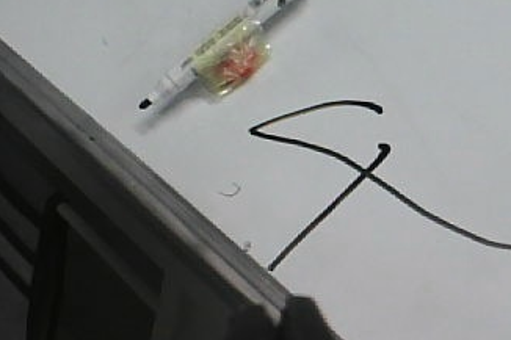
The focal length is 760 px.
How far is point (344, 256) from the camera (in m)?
0.393
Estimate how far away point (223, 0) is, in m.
0.508
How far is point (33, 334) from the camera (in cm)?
70.1
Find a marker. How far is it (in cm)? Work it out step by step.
Pixel: (232, 54)
Opposite edges: (216, 30), (253, 72)
Size in the image = √((253 - 216)² + (72 - 30)²) = 56 px
Real size ≈ 3.3 cm
Distance from the camera = focal length · real size / size in the image = 760 · 3.3 / 56 = 44.8 cm
